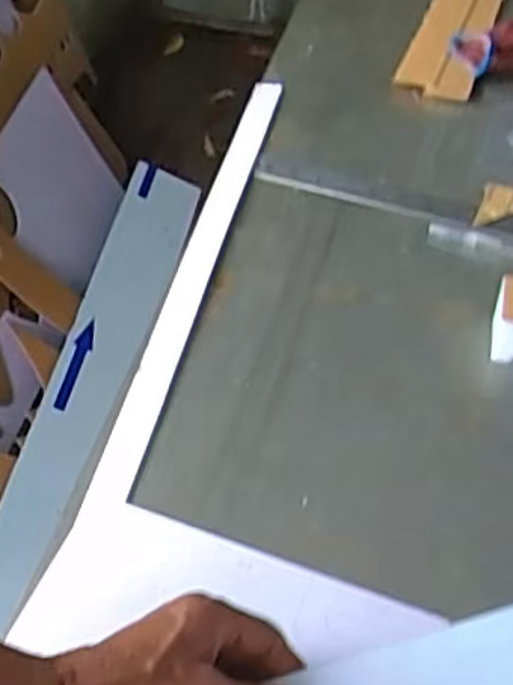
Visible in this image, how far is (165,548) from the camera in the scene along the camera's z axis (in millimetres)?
571

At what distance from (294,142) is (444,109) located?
15.4cm

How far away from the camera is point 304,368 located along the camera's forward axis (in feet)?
2.216

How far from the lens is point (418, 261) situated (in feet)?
2.499

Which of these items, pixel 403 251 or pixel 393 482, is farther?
pixel 403 251

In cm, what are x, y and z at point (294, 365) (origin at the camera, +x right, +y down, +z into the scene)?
(2.9, 1.8, 67.9)

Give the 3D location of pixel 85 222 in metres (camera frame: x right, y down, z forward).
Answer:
(-0.357, -0.248, 1.867)

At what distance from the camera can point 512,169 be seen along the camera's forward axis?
83.2 centimetres

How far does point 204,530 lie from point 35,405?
109.4 centimetres

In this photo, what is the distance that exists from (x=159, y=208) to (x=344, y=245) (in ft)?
4.034

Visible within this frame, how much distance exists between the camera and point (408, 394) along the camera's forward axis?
64.9 centimetres

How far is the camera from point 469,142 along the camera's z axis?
2.838ft

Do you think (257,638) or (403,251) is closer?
(257,638)

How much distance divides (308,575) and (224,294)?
268mm

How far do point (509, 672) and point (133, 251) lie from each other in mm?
1497

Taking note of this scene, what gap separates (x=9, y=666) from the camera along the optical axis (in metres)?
0.383

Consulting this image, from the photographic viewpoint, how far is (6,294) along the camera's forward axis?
5.343 ft

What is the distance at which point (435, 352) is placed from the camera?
2.234 ft

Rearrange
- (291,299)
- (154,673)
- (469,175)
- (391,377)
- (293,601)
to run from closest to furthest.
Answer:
(154,673), (293,601), (391,377), (291,299), (469,175)

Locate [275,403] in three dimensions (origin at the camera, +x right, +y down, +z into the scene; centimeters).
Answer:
(1.4, 4.5, 65.1)

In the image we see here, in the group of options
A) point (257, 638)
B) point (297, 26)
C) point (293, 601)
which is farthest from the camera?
point (297, 26)

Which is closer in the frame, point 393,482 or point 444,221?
point 393,482

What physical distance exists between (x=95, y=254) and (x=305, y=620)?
4.747 ft
